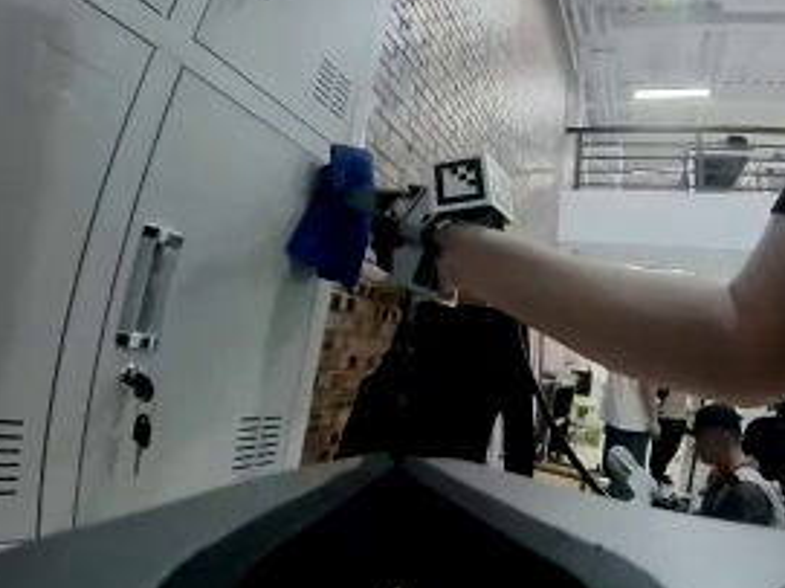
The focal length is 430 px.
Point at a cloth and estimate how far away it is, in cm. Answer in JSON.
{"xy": [331, 218], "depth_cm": 53.9}
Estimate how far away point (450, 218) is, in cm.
45.9
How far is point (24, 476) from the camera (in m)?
0.249
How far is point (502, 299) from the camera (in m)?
0.429
